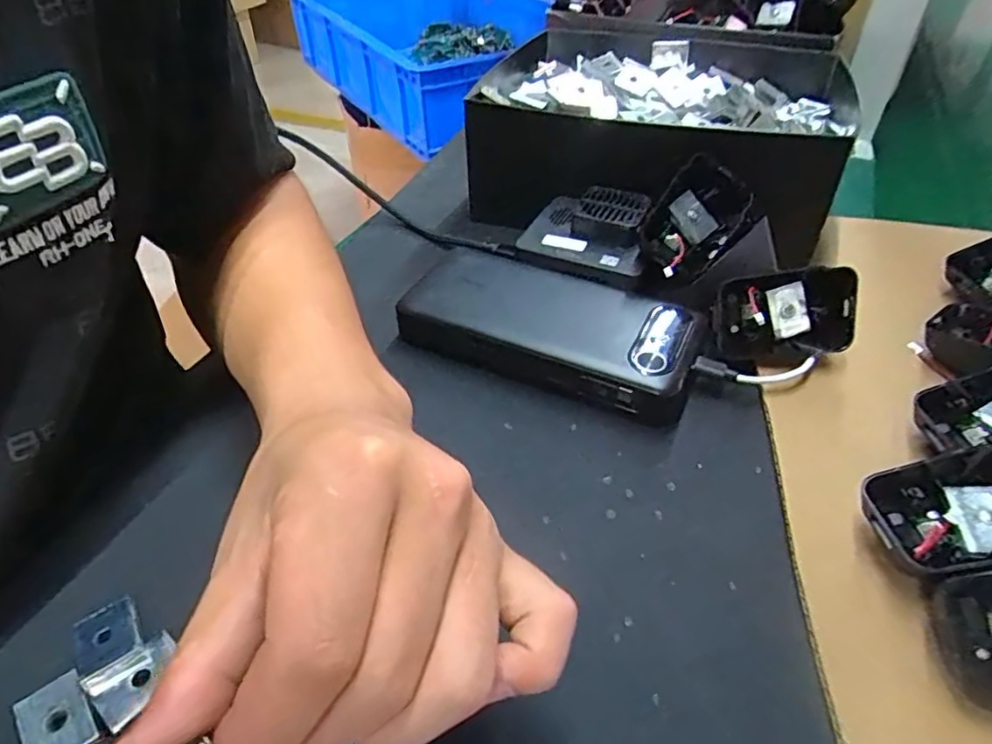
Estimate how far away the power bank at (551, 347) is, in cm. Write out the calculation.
Endpoints: (406, 292), (689, 388)
Real span ≈ 16.4 cm
Span in pixels = √((689 - 406)² + (388 - 292)²) = 299 px
Focal length ≈ 610 px
Distance = focal length · real span / span in pixels = 610 · 16.4 / 299 = 33.5 cm
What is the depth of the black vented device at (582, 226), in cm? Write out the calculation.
Endpoints: (515, 241), (642, 266)
Real span ≈ 7.9 cm
Span in pixels = √((642 - 515)² + (266 - 241)²) = 129 px
Distance = focal length · real span / span in pixels = 610 · 7.9 / 129 = 37.4 cm
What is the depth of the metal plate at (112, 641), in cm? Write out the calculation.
Endpoints: (75, 656), (138, 619)
Real span ≈ 2.6 cm
Span in pixels = √((138 - 75)² + (656 - 619)²) = 73 px
Distance = focal length · real span / span in pixels = 610 · 2.6 / 73 = 21.7 cm
